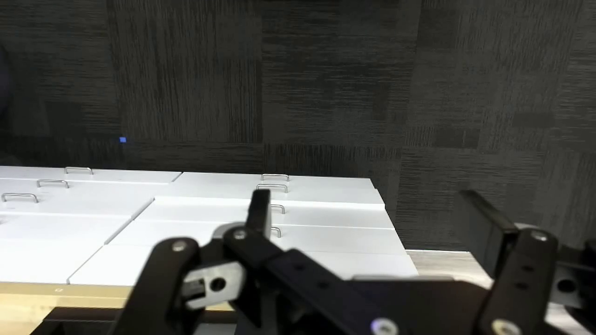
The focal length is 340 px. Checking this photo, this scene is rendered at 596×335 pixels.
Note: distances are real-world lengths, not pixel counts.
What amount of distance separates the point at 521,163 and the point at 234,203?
1.34m

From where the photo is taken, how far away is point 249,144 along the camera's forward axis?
63.54 inches

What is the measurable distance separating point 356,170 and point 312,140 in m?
0.26

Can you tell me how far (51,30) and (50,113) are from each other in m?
0.37

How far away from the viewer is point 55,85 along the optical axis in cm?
155.6

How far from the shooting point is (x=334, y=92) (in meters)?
1.53

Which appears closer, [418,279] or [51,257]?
[418,279]

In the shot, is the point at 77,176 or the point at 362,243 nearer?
the point at 362,243

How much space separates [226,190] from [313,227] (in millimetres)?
441

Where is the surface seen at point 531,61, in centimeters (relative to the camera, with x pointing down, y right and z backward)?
(-46.3, 99.8, -147.6)

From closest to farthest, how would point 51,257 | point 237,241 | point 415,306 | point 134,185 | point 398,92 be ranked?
1. point 415,306
2. point 237,241
3. point 51,257
4. point 134,185
5. point 398,92

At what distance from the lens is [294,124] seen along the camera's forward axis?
1.58 m

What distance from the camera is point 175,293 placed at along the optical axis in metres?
0.09

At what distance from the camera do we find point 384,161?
5.319 feet

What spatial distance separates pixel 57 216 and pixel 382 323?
1.26 metres

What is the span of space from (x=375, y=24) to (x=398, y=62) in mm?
189

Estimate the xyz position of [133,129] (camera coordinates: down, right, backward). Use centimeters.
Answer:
(-18.7, -78.2, -160.8)

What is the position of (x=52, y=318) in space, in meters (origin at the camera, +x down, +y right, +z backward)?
(0.299, -0.494, -0.684)

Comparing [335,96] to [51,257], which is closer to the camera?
[51,257]

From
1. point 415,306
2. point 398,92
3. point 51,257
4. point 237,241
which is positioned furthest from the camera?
point 398,92

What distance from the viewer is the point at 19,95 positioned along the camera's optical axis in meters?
1.58

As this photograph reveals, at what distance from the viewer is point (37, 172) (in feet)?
4.77

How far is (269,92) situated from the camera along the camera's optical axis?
5.037ft
